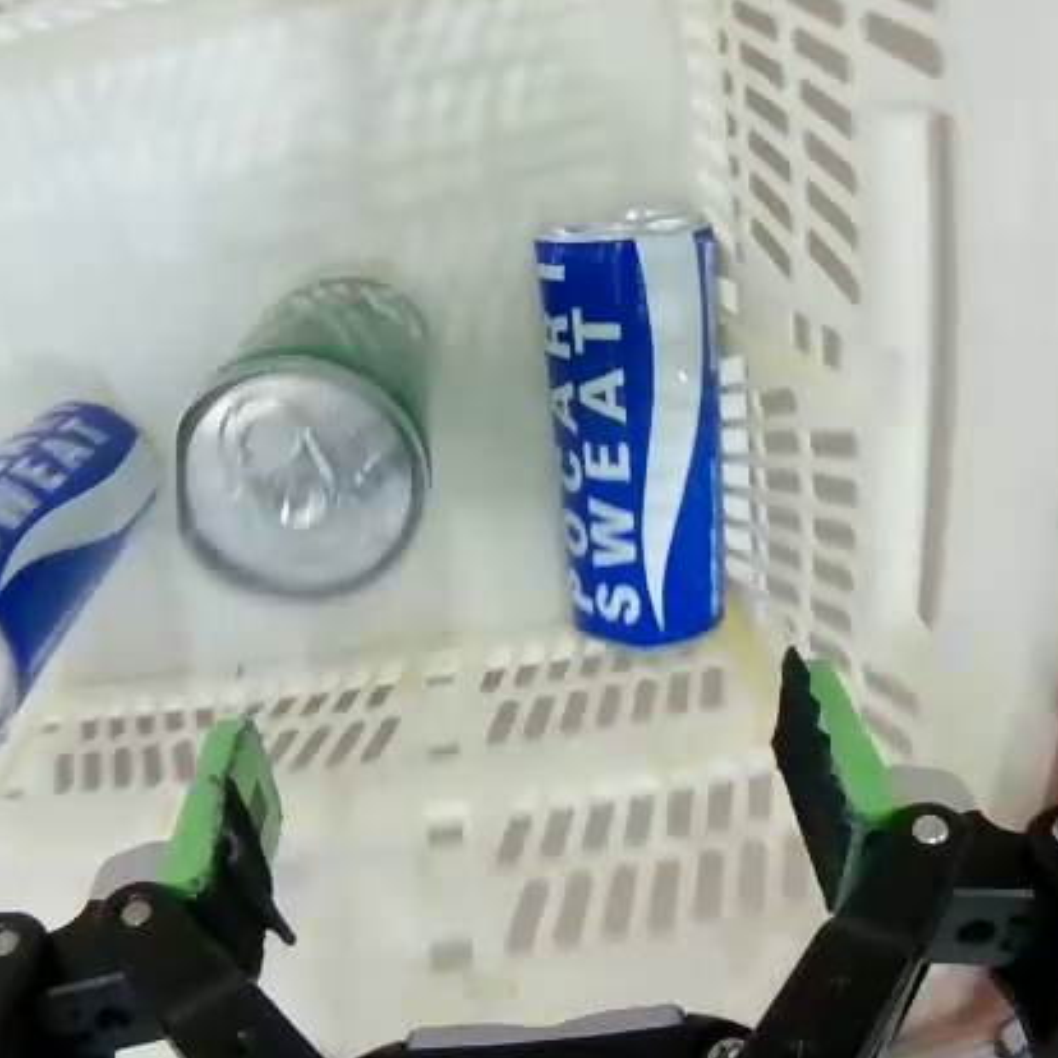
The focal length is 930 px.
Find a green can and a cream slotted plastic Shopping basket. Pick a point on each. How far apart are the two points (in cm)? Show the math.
Green can: at (305, 456), depth ≈ 17.0 cm
Cream slotted plastic Shopping basket: at (19, 121), depth ≈ 26.1 cm
Gap across the image ≈ 16.5 cm
Depth gap = 26.1 − 17.0 = 9.1 cm
Straight-line distance = √(gap across the image² + depth gap²) = √(16.5² + 9.1²) = 18.8 cm
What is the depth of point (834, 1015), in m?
0.070
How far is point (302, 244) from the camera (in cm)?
28.3
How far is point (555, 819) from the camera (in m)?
0.241
